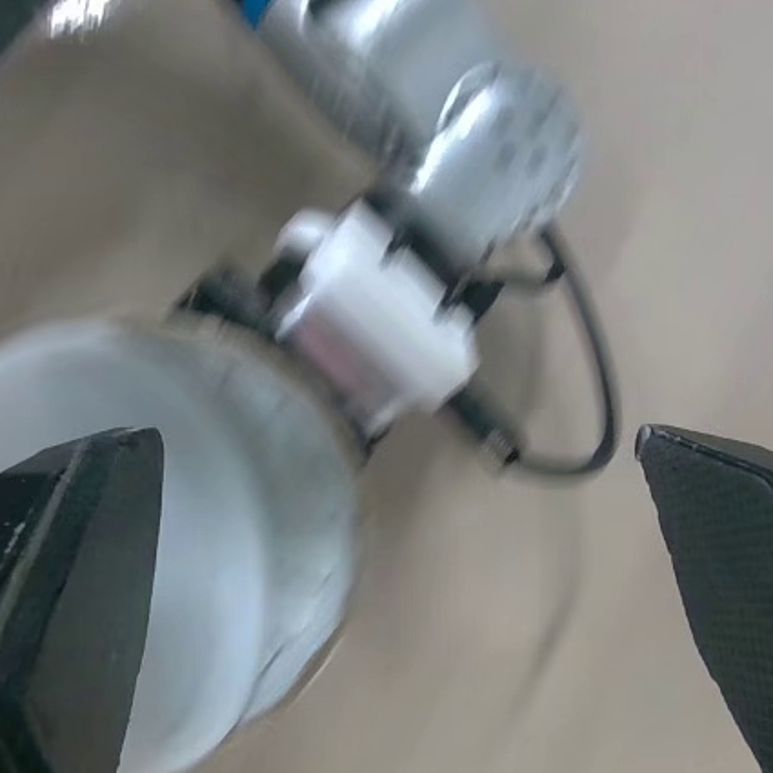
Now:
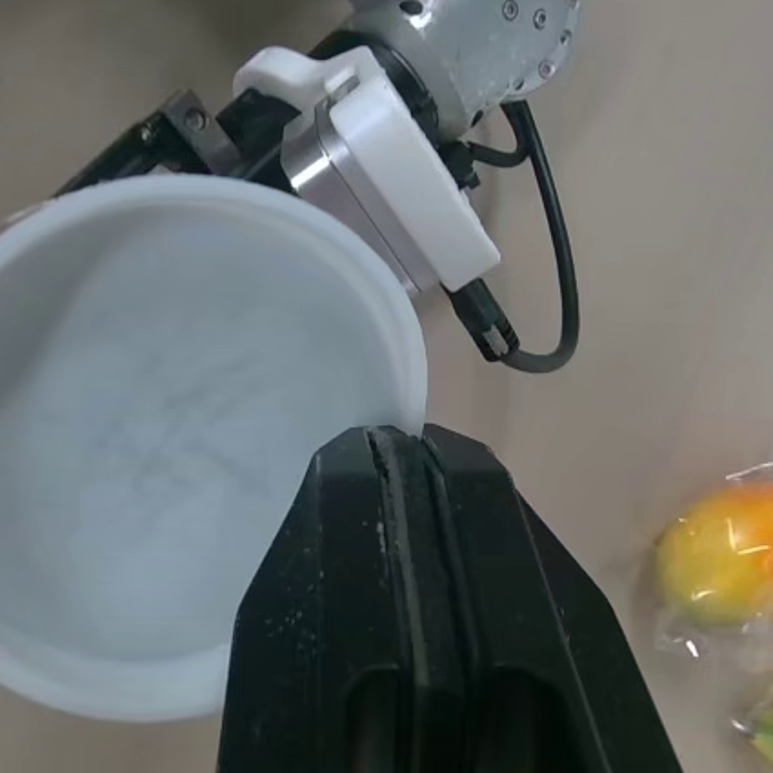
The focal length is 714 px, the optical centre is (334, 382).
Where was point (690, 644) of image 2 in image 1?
out of view
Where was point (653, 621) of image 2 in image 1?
out of view
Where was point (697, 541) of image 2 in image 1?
out of view
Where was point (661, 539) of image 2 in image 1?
out of view
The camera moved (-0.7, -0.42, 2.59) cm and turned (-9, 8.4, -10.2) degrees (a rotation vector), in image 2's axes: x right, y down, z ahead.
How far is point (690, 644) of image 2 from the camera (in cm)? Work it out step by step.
Same point in image 1: out of view, so can't triangulate
Depth by eye ≈ 34.0 cm
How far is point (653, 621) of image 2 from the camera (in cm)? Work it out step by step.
Same point in image 1: out of view, so can't triangulate
Depth by eye ≈ 34.0 cm
